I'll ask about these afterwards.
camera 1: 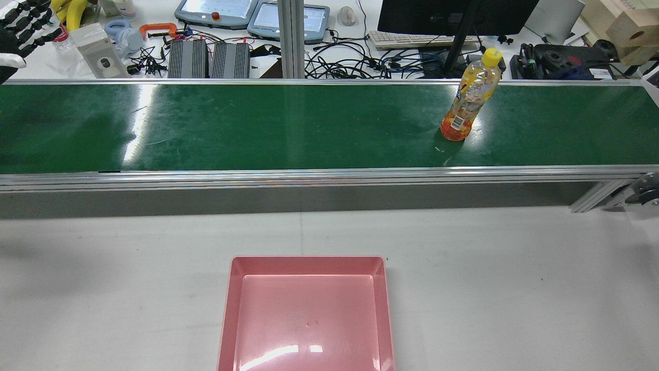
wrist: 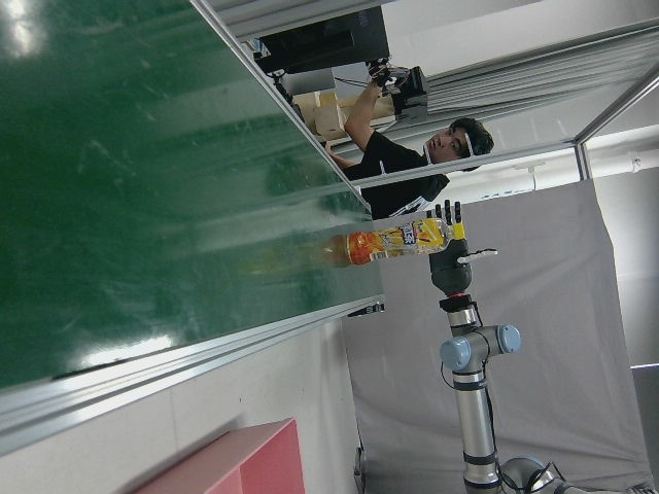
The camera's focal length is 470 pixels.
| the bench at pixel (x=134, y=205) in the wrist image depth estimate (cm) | 23 |
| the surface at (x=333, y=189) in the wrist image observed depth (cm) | 87 |
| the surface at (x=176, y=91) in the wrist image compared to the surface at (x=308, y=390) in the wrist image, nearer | surface at (x=176, y=91) in the wrist image |
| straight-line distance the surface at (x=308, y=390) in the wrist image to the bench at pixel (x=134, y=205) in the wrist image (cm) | 103 |
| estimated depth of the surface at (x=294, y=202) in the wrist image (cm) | 56 |
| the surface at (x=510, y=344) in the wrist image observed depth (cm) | 122 |
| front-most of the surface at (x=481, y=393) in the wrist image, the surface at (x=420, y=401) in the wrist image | surface at (x=481, y=393) in the wrist image |
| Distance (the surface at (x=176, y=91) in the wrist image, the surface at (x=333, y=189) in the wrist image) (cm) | 58 |
